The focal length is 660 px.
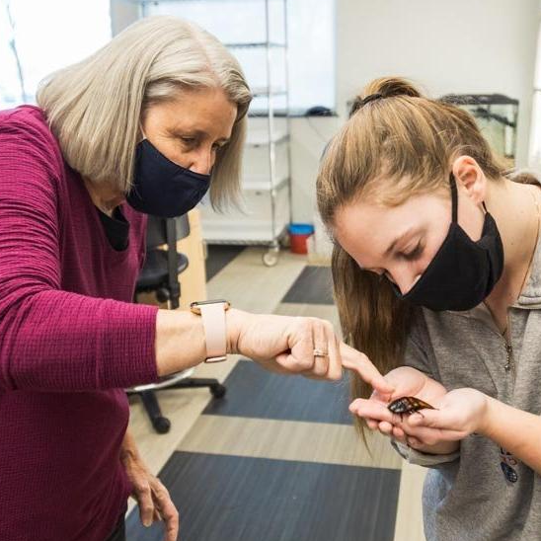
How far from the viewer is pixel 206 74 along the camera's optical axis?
99 cm

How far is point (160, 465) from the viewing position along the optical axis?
2395mm

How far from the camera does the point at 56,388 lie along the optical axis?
2.29ft

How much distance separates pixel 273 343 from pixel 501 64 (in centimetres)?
437

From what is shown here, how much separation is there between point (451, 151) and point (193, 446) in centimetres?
194

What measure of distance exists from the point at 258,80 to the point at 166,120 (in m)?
4.22

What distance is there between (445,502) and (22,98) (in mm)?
5495

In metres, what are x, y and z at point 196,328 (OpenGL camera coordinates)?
(-0.08, -0.06, -0.74)

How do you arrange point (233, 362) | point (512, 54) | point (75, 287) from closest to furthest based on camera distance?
point (75, 287), point (233, 362), point (512, 54)

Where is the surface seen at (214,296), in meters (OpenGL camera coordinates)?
(-0.35, -0.16, -4.14)

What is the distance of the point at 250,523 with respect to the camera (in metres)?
2.07

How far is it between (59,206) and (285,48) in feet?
14.2

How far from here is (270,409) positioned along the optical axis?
276cm

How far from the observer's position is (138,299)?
290 cm

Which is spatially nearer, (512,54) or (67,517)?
(67,517)

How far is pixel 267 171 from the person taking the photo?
504 cm

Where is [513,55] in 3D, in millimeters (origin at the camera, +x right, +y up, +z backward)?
(1688, 1490, -4480)

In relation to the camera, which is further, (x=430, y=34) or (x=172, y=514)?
(x=430, y=34)

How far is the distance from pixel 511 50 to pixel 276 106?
5.78 feet

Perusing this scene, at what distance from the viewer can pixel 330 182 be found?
2.87 ft

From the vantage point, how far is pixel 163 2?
4910mm

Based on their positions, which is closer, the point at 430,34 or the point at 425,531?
the point at 425,531

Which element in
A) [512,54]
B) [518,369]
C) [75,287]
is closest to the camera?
[518,369]
